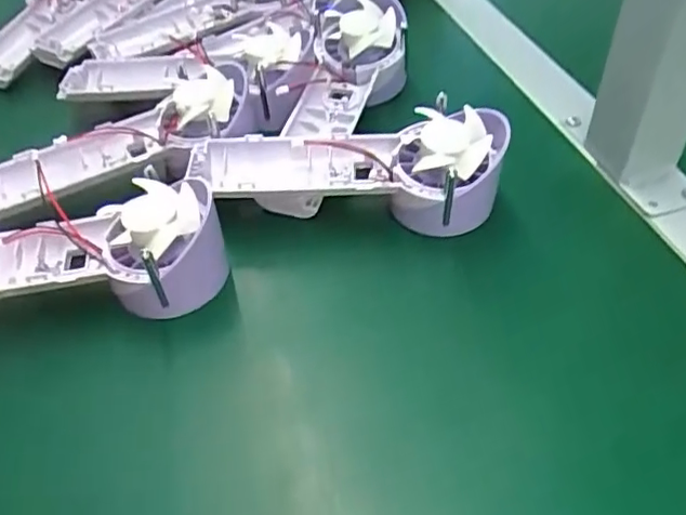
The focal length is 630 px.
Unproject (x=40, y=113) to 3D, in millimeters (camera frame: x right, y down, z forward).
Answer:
(-218, -104, 453)

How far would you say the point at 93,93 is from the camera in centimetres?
41.5

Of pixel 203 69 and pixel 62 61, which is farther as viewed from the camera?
pixel 62 61

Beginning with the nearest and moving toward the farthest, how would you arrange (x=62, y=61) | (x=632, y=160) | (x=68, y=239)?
(x=68, y=239) < (x=632, y=160) < (x=62, y=61)

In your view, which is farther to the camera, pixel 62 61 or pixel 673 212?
pixel 62 61

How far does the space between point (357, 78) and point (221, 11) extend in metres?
0.132

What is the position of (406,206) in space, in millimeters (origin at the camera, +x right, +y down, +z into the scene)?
(35, -28, 345)

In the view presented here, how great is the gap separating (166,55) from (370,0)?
147mm

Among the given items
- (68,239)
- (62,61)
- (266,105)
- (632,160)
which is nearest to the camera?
(68,239)

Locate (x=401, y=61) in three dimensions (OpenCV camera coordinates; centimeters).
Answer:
(4.1, -13.7, 44.0)

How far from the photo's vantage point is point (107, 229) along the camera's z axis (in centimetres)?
32.6

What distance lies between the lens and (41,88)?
18.21 inches

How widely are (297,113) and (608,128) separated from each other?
19.2 centimetres

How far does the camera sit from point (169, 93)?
399 millimetres

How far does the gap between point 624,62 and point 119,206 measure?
28.3cm

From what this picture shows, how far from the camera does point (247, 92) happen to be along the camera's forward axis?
39.8 cm

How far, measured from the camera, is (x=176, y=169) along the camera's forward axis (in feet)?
1.272

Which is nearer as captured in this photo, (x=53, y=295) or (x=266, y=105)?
(x=53, y=295)

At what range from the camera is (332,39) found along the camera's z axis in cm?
43.8

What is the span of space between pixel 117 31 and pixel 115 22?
0.038ft

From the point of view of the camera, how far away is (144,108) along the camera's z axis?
40.3cm

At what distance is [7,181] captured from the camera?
0.372 m

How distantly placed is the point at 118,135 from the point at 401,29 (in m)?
0.198
